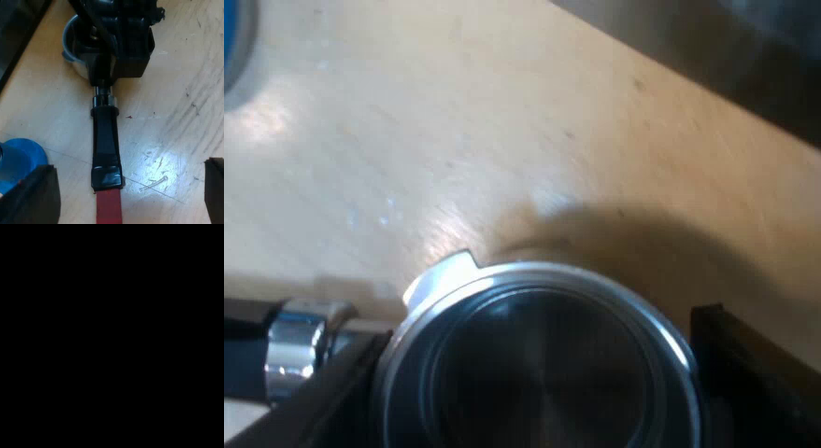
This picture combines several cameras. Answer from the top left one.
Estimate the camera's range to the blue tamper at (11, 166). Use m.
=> 0.21 m.
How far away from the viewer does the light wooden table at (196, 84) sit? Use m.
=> 0.27 m.
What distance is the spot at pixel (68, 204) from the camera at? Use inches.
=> 10 in.
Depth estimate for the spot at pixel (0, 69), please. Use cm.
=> 26 cm.
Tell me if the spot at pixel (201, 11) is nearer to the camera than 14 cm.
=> Nope.
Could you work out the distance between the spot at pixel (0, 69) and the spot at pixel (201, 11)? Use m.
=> 0.21 m.
